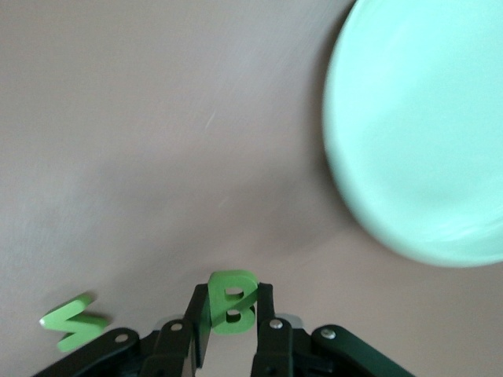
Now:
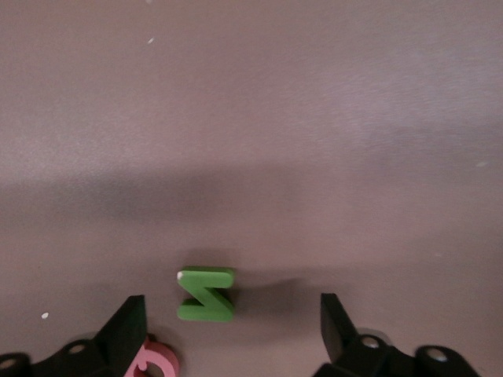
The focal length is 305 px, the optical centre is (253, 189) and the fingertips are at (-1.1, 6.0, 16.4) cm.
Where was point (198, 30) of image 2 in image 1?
out of view
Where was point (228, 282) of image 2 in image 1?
[80, 306]
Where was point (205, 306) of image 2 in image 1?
[77, 332]
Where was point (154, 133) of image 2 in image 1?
out of view
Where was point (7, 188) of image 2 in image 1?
out of view
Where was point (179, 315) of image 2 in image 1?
[61, 350]
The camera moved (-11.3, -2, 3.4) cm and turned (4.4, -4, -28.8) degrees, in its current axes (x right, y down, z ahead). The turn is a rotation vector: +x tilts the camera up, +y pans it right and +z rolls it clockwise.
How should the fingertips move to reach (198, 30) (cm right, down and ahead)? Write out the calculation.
Same point in image 1: out of view, so can't triangulate
Depth by eye ≈ 16.1 cm
Right of the camera = (x − centre x) × depth / focal length = (198 − 253) × 16.1 / 305 = -2.9 cm
Down from the camera = (y − centre y) × depth / focal length = (30 − 189) × 16.1 / 305 = -8.4 cm
Offset = (right, down, depth) − fingertips = (-2.9, -8.4, 16.1) − (-1.1, 6.0, 16.4) = (-1.8, -14.4, -0.3) cm
Between the fingers? no
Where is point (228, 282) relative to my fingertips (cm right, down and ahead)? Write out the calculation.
Same point in image 1: (80, 306)
Lens distortion: small
Corrected for the turn = (80, 306) rotated by (-4.4, 4, 28.8) degrees = (64, 235)
Disparity in x = 64 − 228 = -164 px
Pixels from centre = 64 − 253 = -189 px
Depth = (focal length × move right − pixels from centre × move ahead) / disparity = (305 × (-11.3) − (-189) × 3.4) / (-164) = (-3446.5 − (-642.6)) / (-164) = -2803.9 / (-164) = 17.1 cm
Right of the camera = (x − centre x) × depth / focal length = (228 − 253) × 17.1 / 305 = -1.4 cm
Down from the camera = (y − centre y) × depth / focal length = (282 − 189) × 17.1 / 305 = 5.2 cm
Offset = (right, down, depth) − fingertips = (-1.4, 5.2, 17.1) − (-1.1, 6.0, 16.4) = (-0.3, -0.8, 0.7) cm
Between the fingers? maybe
